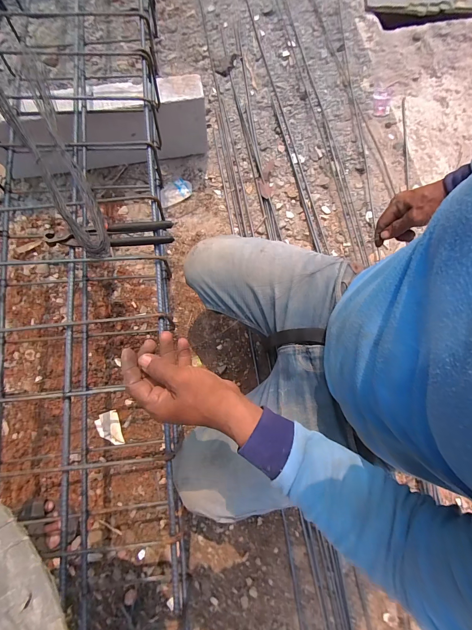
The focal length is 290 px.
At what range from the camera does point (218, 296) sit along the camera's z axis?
1.877 ft

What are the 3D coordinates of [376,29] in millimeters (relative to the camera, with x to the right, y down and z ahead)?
(502, -1021, 1047)

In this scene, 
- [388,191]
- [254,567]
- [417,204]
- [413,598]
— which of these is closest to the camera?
[413,598]

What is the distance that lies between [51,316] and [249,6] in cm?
129.3

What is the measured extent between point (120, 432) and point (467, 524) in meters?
0.667

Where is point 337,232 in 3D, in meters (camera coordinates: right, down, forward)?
(0.296, -0.240, 0.855)

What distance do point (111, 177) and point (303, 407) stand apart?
2.857ft

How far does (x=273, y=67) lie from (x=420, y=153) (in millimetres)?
576

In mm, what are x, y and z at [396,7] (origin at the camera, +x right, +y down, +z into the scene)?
(578, -1106, 1054)

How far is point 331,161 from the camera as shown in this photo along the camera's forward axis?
0.910 metres

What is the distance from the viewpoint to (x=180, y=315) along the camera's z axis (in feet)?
2.580

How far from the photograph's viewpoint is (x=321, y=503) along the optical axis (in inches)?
10.89

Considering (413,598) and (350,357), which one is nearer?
(413,598)

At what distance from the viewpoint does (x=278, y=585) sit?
25.23 inches

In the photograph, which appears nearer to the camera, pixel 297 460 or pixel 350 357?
pixel 297 460

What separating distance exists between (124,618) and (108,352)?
0.561 m

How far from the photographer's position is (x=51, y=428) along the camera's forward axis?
71.5 cm

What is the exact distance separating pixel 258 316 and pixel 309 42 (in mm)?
1098

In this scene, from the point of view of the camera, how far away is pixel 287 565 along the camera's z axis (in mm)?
655

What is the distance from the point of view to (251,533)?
669mm

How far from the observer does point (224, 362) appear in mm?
750

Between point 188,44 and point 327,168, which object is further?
point 188,44

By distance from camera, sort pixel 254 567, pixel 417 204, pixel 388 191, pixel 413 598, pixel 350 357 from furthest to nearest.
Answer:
pixel 388 191
pixel 254 567
pixel 417 204
pixel 350 357
pixel 413 598
